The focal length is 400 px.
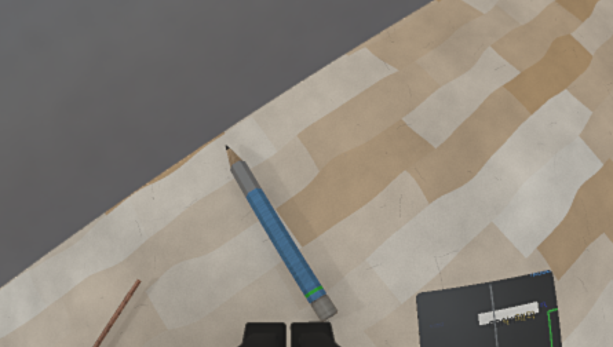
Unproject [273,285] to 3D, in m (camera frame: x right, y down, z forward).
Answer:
(-0.018, 0.063, 0.215)

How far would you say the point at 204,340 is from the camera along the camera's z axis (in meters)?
0.206

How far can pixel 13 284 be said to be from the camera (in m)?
0.224

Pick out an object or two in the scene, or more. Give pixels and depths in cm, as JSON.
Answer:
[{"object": "card", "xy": [488, 328], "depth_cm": 19.4}, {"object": "pencil", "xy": [281, 238], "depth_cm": 21.4}]

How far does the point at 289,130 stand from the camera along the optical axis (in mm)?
249

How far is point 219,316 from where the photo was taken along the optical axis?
0.211m

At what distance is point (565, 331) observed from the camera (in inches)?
7.36

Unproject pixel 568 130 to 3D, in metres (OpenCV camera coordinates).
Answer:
(0.180, -0.026, 0.231)

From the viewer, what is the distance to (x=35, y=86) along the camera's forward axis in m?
0.452

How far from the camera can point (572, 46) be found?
256 millimetres

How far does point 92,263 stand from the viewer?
0.743 ft
